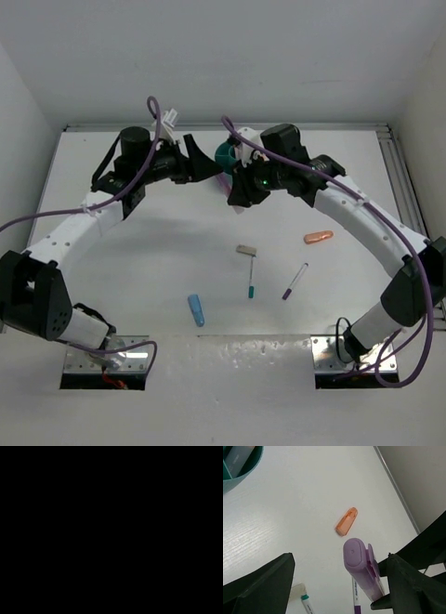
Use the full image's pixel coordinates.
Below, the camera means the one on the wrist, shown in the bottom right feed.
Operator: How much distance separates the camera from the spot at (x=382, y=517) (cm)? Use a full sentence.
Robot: The estimated depth of the spot at (x=382, y=517) from the camera is 64.1 cm.
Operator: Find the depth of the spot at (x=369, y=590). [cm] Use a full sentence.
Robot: Seen from the camera, the spot at (x=369, y=590) lies at a depth of 18.3 cm.
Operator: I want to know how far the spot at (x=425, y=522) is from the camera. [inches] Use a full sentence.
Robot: The depth of the spot at (x=425, y=522) is 32.4 in.
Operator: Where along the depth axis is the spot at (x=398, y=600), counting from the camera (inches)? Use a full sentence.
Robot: The camera sees the spot at (x=398, y=600) at a depth of 4.5 in.
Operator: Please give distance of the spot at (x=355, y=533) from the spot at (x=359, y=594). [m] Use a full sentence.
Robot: Taking depth into account, the spot at (x=355, y=533) and the spot at (x=359, y=594) are 0.138 m apart.
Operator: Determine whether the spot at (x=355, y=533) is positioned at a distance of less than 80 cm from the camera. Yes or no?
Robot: yes
